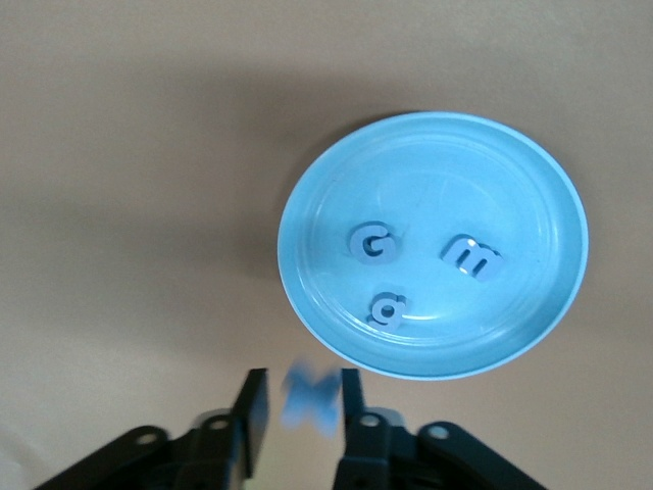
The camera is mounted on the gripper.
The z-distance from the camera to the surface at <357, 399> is 13 cm.
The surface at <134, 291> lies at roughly 34 cm from the camera.
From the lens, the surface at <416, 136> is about 24 cm away.
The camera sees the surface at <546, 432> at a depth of 34 cm.
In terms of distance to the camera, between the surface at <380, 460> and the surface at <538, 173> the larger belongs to the surface at <538, 173>.
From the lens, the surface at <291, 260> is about 28 cm away.
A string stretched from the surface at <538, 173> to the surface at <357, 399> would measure 18 cm.
